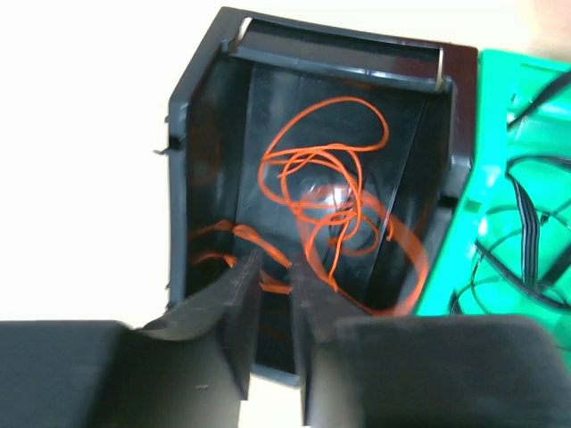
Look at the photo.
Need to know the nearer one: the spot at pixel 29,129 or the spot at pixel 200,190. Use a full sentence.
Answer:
For the spot at pixel 29,129 versus the spot at pixel 200,190, closer to the camera is the spot at pixel 200,190.
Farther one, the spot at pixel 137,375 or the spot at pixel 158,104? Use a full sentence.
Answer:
Out of the spot at pixel 137,375 and the spot at pixel 158,104, the one further from the camera is the spot at pixel 158,104.
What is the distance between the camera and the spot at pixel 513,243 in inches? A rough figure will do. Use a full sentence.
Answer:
The spot at pixel 513,243 has a depth from the camera of 8 inches.
